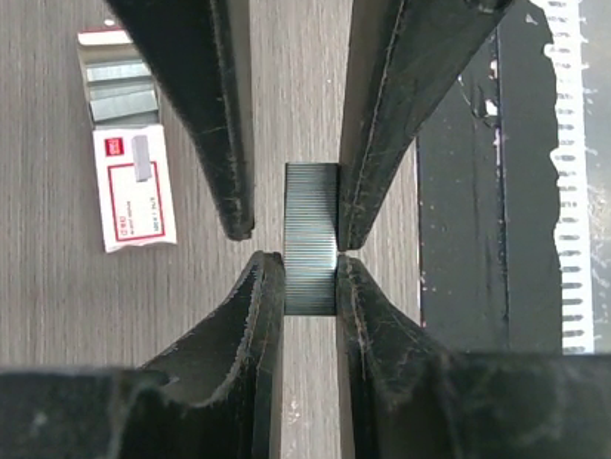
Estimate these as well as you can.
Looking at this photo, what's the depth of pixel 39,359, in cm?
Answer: 32.4 cm.
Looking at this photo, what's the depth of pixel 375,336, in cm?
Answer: 9.1 cm.
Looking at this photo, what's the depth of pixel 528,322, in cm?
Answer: 38.8 cm.
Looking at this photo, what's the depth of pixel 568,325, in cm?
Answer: 39.5 cm.
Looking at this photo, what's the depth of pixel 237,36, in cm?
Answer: 9.6 cm.
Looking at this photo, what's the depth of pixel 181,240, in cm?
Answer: 34.1 cm.
